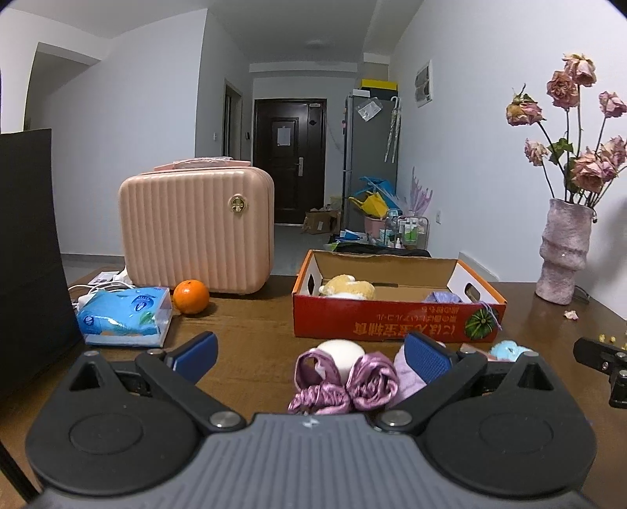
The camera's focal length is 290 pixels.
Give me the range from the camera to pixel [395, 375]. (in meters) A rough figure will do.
roughly 0.3m
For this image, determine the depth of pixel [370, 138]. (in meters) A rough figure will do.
roughly 2.9m
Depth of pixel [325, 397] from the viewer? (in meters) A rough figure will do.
roughly 0.3m
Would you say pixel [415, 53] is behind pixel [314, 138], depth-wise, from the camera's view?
no
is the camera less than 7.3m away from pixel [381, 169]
yes
